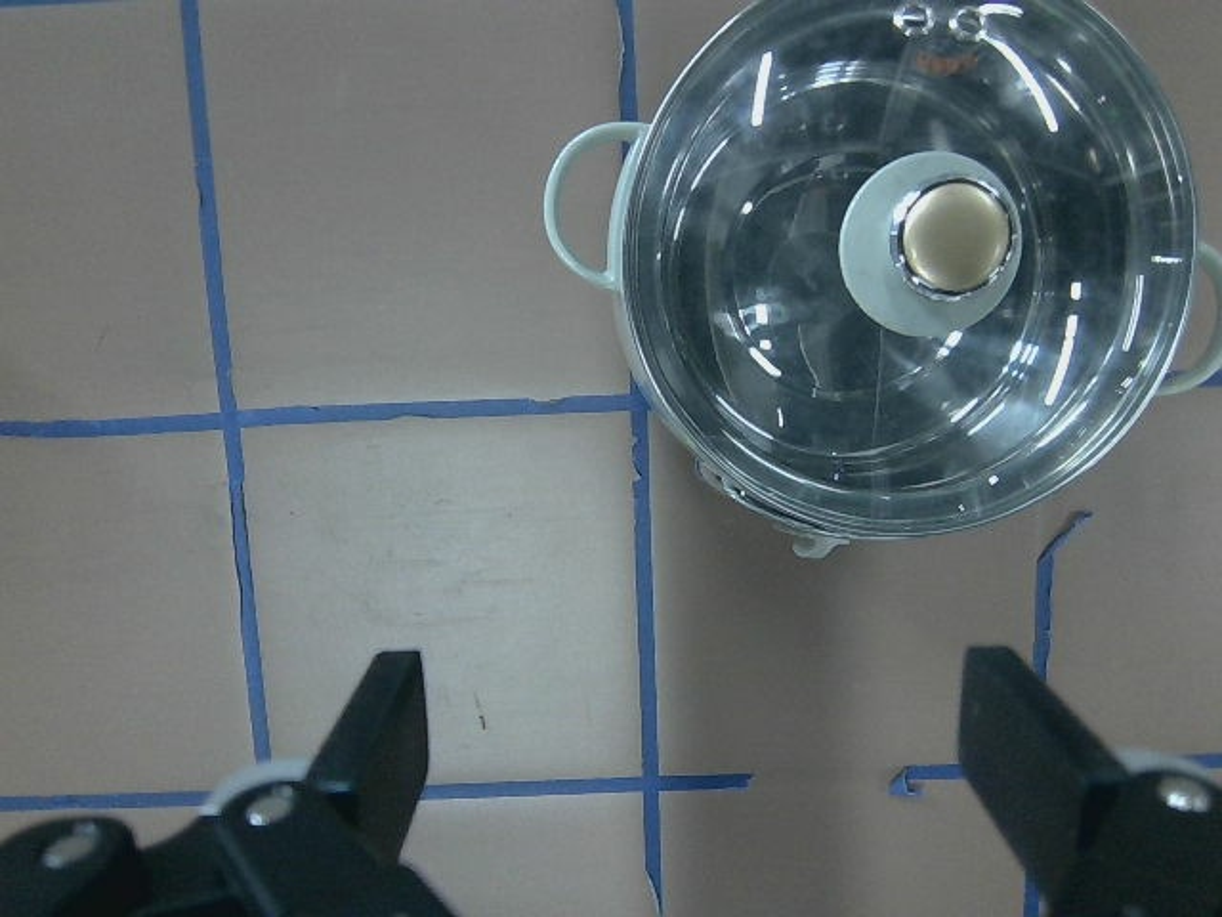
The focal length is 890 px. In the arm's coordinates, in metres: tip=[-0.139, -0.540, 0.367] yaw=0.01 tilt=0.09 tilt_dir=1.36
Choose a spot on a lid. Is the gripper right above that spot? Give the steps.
Lid: at (909, 239)
Spot straight below the gripper: (649, 448)
Gap right in the image ~ 0.090 m
Gap up in the image ~ 0.094 m
Image right, in the arm's axes = (cos(yaw), sin(yaw)) = (cos(0.01), sin(0.01)) = (1.000, 0.010)
Image up, in the arm's axes = (-sin(yaw), cos(yaw)) = (-0.010, 1.000)
Move = gap right * image right + gap up * image up = 0.090 * (1.000, 0.010) + 0.094 * (-0.010, 1.000) = (0.089, 0.095) m
Target = tip + move = (-0.139, -0.540) + (0.089, 0.095) = (-0.050, -0.445) m
Length of the move = sqrt(0.089**2 + 0.095**2) = 0.130 m
Lined up (within 0.02 m)? 0.130 >= 0.02, so no
